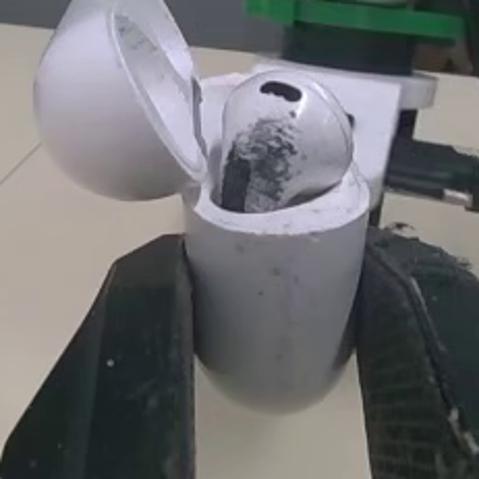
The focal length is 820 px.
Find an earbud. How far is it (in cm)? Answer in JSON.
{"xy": [287, 146], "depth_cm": 8.7}
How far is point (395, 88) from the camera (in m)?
0.24
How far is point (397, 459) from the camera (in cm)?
7.4
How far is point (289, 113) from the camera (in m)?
0.09
